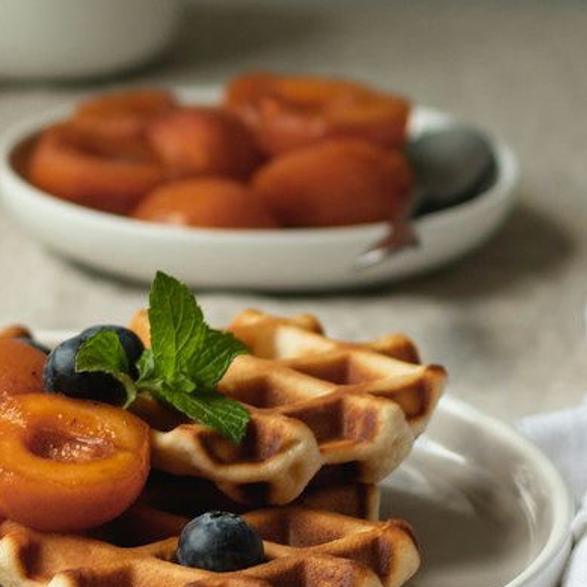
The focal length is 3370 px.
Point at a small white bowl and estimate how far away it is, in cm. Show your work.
Position in the image: (246, 248)
Opposite edges: (2, 202), (488, 237)
Span in the image = √((488 - 2)² + (237 - 202)²) = 487 px
Real span ≈ 14.2 cm
Depth = focal length × real span / span in the image = 3370 × 14.2 / 487 = 98.3 cm
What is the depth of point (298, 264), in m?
0.97
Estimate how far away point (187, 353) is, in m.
0.75
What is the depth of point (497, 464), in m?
0.81
